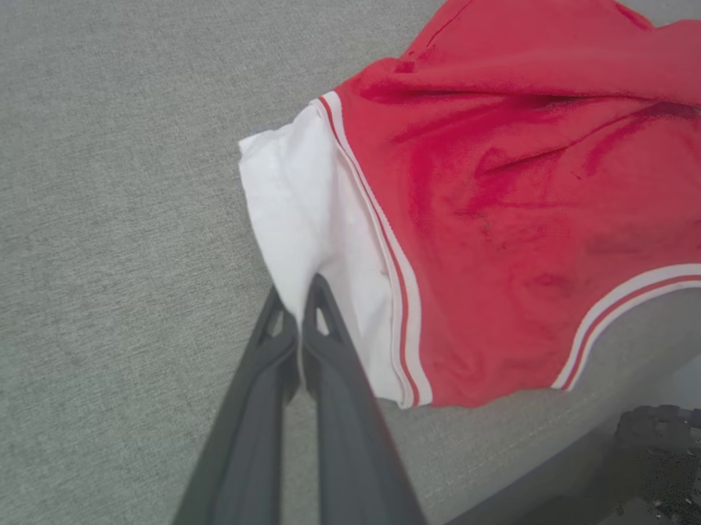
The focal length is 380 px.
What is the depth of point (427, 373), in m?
0.18
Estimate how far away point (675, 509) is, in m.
0.39
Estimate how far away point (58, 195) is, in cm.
19.2
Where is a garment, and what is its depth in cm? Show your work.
Pixel: (523, 182)
Opposite edges: (423, 31), (621, 313)
Size in the image = √((621 − 423)² + (313 − 31)²) = 345 px
True size ≈ 22.0 cm
Distance = focal length × true size ÷ size in the image = 380 × 22.0 ÷ 345 = 24.2 cm
